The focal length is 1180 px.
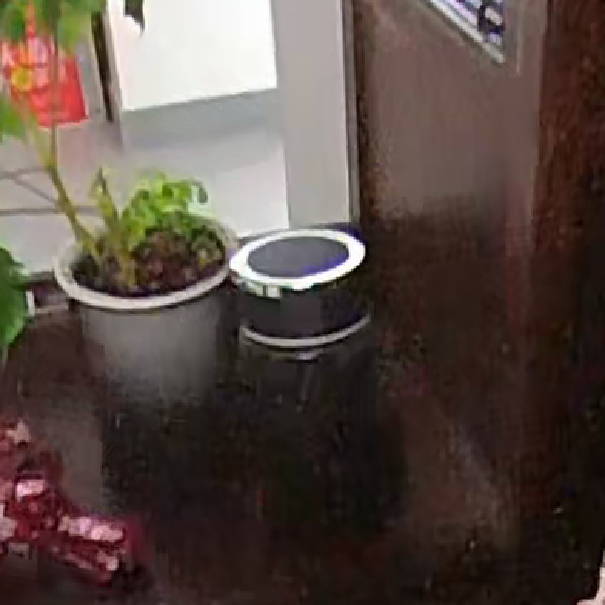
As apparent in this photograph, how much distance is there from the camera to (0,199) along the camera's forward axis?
0.715m

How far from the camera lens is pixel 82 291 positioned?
0.697 metres

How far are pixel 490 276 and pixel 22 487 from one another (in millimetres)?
304

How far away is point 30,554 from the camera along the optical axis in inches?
26.54

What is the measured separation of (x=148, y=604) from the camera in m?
0.682

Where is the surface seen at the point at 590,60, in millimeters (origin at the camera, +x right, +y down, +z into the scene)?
(131, -109, 553)

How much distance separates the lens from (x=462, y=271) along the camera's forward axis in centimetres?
65.2

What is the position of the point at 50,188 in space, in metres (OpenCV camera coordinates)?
(-0.151, -0.067, 0.720)

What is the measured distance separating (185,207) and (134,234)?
50 millimetres

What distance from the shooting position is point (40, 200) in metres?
0.726

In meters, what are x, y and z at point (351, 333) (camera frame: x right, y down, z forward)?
(0.028, 0.018, 0.664)

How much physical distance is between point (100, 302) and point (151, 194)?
0.277 ft

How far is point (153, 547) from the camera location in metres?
0.687

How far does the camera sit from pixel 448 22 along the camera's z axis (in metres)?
0.669

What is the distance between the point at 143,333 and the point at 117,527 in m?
0.119

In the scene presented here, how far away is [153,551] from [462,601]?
0.212 metres

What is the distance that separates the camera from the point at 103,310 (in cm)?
70.5
